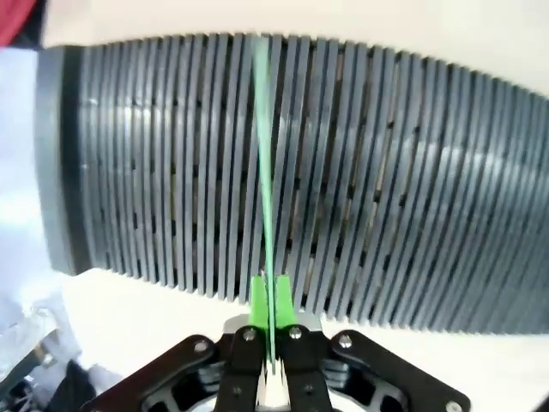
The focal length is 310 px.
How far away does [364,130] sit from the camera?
0.543ft

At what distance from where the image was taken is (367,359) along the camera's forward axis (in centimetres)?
8.8

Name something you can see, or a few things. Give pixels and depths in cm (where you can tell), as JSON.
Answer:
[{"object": "slats", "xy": [386, 215], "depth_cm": 18.2}, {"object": "board", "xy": [262, 164]}]

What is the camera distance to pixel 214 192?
0.627 feet

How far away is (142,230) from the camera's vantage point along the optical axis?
0.210m

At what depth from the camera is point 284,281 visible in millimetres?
136

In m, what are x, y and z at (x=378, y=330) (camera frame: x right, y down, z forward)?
(0.081, 0.092, 0.219)

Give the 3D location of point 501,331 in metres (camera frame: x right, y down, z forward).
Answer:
(0.183, 0.098, 0.189)

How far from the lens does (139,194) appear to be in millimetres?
200

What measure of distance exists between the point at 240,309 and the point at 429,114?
0.632 feet

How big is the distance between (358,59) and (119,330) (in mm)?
321

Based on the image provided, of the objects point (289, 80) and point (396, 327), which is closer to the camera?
point (289, 80)

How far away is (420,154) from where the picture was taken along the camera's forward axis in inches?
6.45

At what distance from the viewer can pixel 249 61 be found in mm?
163

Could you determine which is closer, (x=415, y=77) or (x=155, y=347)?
(x=415, y=77)

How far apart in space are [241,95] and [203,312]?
175 mm

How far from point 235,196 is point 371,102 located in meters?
0.098

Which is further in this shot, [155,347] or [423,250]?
[155,347]
